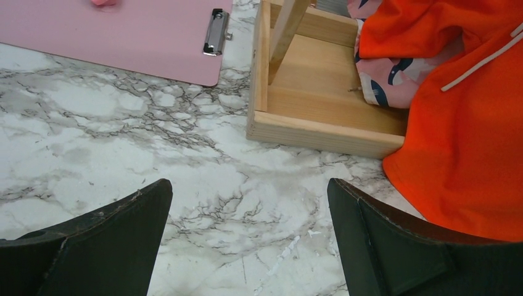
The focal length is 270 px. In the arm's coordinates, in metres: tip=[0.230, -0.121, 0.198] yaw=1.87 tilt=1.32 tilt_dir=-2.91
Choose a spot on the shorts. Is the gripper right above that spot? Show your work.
Shorts: at (469, 123)
Going straight down, the gripper lands at: (218, 233)
Gap right in the image ≈ 0.324 m
Gap up in the image ≈ 0.140 m
Image right, in the arm's axes = (cos(yaw), sin(yaw)) = (cos(1.87), sin(1.87)) = (-0.295, 0.956)
Image up, in the arm's axes = (-sin(yaw), cos(yaw)) = (-0.956, -0.295)
Move = gap right · image right + gap up · image up = 0.324 · (-0.295, 0.956) + 0.140 · (-0.956, -0.295) = (-0.229, 0.268) m
Target = tip + move = (0.230, -0.121) + (-0.229, 0.268) = (0.001, 0.147) m
Distance to move = √((-0.229)² + 0.268²) = 0.353 m
Lined up (within 0.02 m)? 0.353 ≥ 0.02, so no
